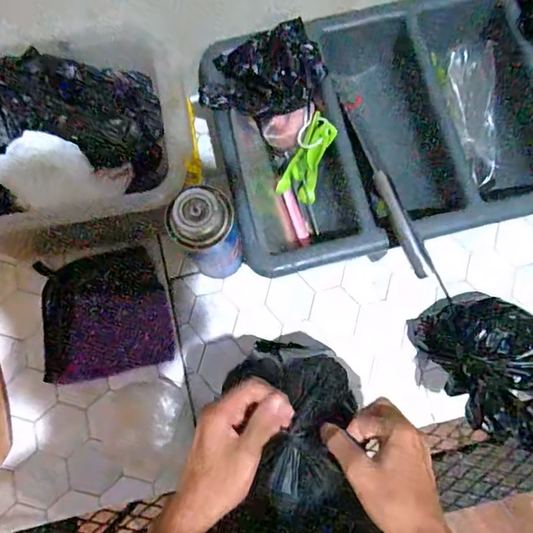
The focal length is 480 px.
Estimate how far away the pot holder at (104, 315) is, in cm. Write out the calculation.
Opposite edges: (42, 328), (170, 307)
Actual size ≈ 16.4 cm
Apparent size = √((170 - 42)² + (328 - 307)²) = 130 px
Distance from the camera = focal length × actual size / apparent size = 480 × 16.4 / 130 = 60.6 cm
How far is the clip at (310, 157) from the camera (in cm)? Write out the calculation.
Opposite edges: (318, 111), (282, 194)
Actual size ≈ 11.1 cm
Apparent size = √((318 - 282)² + (194 - 111)²) = 90 px
Distance from the camera = focal length × actual size / apparent size = 480 × 11.1 / 90 = 59.2 cm
